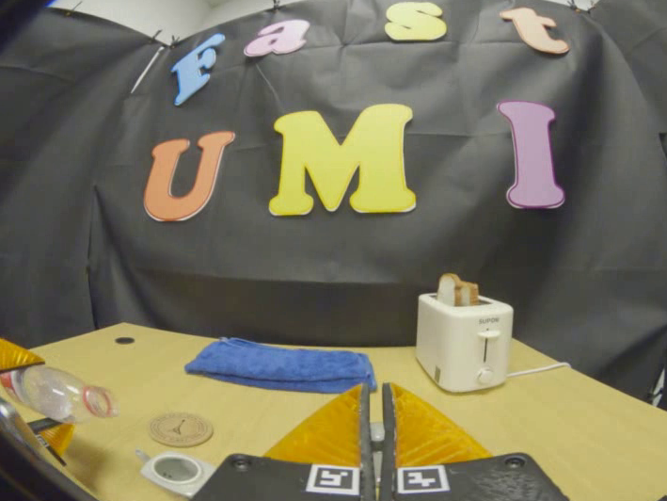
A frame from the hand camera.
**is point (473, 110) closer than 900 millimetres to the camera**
Yes

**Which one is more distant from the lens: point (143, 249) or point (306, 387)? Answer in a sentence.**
Point (143, 249), it's more distant.

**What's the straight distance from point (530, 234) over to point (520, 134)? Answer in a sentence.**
That's roughly 256 millimetres.

